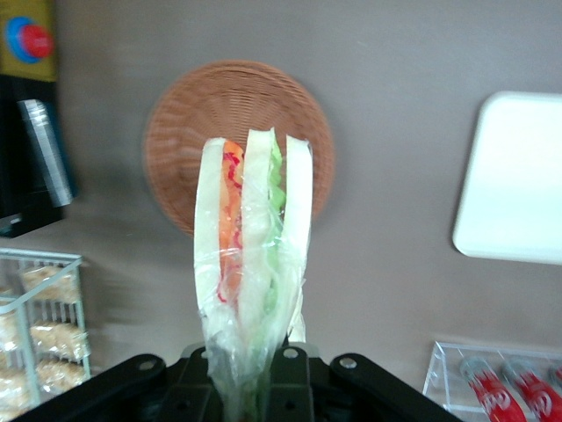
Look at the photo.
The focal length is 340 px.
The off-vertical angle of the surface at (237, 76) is 37 deg.
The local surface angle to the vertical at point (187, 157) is 89 deg.
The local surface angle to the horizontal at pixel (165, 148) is 55 deg.
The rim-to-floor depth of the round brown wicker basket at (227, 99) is 4.4 centimeters.
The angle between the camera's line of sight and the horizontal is 73 deg.
